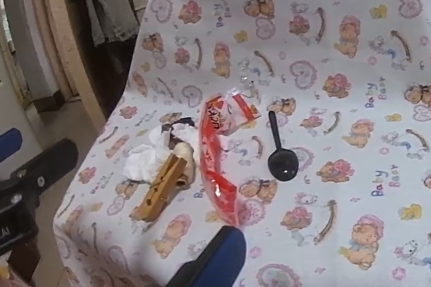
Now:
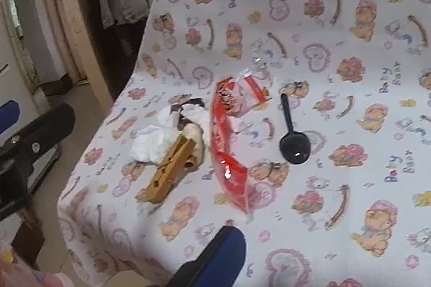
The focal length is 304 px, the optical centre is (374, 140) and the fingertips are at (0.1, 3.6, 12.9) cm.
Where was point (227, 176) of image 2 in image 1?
[217, 194]
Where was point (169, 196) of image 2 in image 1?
[162, 214]
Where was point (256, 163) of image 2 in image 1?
[246, 181]
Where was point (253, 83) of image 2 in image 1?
[242, 102]
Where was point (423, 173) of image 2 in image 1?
[408, 186]
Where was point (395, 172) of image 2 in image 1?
[381, 187]
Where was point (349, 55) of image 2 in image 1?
[334, 72]
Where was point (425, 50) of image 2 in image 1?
[409, 64]
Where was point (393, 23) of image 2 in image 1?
[377, 39]
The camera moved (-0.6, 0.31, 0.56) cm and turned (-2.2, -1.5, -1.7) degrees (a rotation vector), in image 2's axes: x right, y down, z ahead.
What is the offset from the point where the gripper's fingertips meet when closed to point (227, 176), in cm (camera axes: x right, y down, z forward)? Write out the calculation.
In image 1: (217, 194)
Lens distortion: too large to triangulate
Estimated depth ≈ 21.0 cm
Right of the camera ≈ -11.1 cm
Down from the camera ≈ 2.7 cm
From the fingertips = (right, down, depth) - fingertips = (-11.1, 2.7, 21.0) - (0.1, 3.6, 12.9) = (-11.2, -0.9, 8.1) cm
Between the fingers? no
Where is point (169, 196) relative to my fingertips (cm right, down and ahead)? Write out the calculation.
In image 1: (162, 214)
Lens distortion: too large to triangulate
Estimated depth ≈ 22.8 cm
Right of the camera ≈ -18.7 cm
Down from the camera ≈ 5.1 cm
From the fingertips = (right, down, depth) - fingertips = (-18.7, 5.1, 22.8) - (0.1, 3.6, 12.9) = (-18.8, 1.5, 9.9) cm
Between the fingers? no
